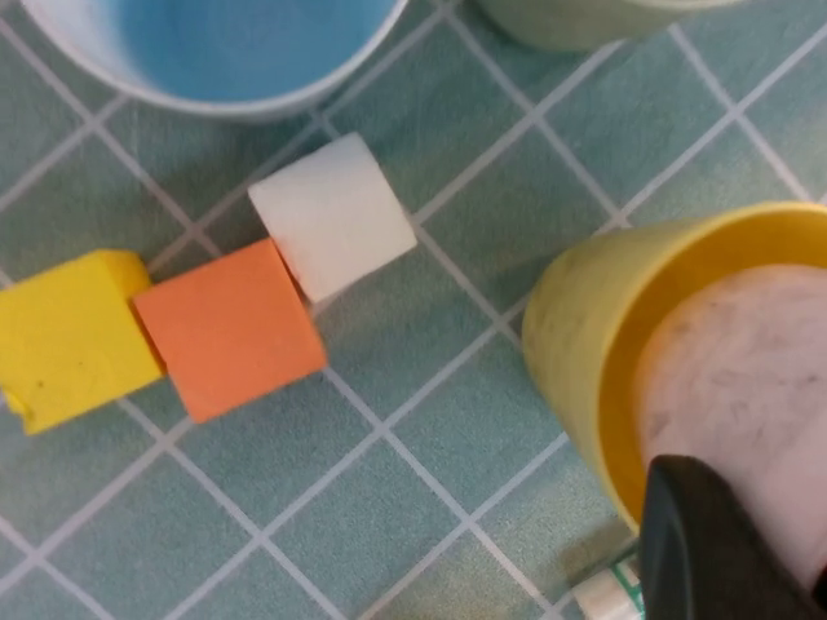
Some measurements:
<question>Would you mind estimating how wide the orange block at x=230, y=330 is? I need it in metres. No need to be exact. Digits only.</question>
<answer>0.03</answer>
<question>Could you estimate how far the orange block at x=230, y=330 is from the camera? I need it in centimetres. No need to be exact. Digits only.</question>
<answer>19</answer>
